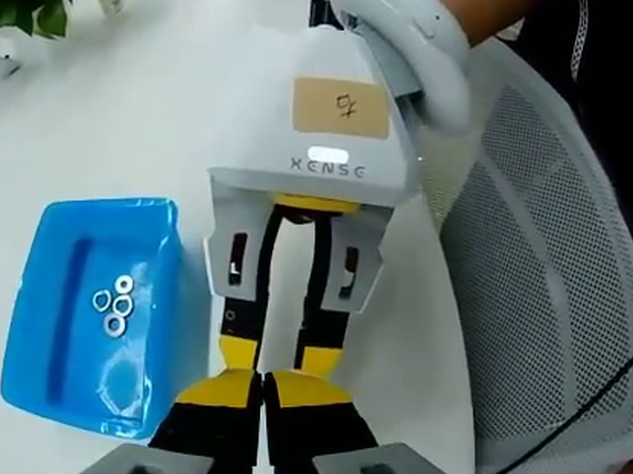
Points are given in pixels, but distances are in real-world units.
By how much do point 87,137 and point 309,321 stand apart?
0.347 meters

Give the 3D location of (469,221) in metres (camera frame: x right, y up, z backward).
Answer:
(0.173, 0.016, -0.332)

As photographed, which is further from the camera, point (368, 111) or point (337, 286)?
point (337, 286)

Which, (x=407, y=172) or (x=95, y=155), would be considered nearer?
(x=407, y=172)

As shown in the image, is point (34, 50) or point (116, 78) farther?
point (34, 50)

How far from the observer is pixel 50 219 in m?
0.192

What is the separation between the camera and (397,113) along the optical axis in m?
0.084

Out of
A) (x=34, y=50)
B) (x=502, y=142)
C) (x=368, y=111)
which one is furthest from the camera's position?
(x=34, y=50)

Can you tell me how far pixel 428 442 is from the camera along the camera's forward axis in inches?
7.90

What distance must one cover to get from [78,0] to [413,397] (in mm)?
1293

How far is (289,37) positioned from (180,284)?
0.211 metres

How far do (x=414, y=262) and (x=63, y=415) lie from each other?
0.297 metres

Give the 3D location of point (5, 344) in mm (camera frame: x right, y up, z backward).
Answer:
(-268, -102, -171)

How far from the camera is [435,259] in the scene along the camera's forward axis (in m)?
0.285

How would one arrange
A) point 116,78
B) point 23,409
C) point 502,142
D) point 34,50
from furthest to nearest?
point 34,50
point 116,78
point 502,142
point 23,409

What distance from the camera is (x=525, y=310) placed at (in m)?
0.246

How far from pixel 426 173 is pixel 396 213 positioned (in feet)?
0.406

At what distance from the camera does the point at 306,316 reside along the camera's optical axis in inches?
6.31

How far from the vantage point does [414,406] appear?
216 millimetres

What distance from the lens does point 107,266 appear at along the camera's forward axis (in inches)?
9.03

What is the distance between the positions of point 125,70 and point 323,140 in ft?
1.576

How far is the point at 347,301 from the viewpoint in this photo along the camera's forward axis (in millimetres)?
159

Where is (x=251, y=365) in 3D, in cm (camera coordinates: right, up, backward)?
(-3.3, -6.9, -16.0)
